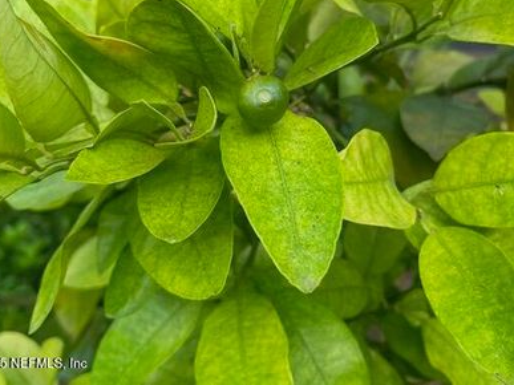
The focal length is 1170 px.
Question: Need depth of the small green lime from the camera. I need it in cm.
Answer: The small green lime sits about 49.0 cm away.

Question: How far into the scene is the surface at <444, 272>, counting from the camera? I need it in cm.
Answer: Estimated at 52.4 cm.

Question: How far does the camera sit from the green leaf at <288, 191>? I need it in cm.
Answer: About 47.4 cm from the camera.

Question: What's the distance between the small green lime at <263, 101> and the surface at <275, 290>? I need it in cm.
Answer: 15.4 cm or so.

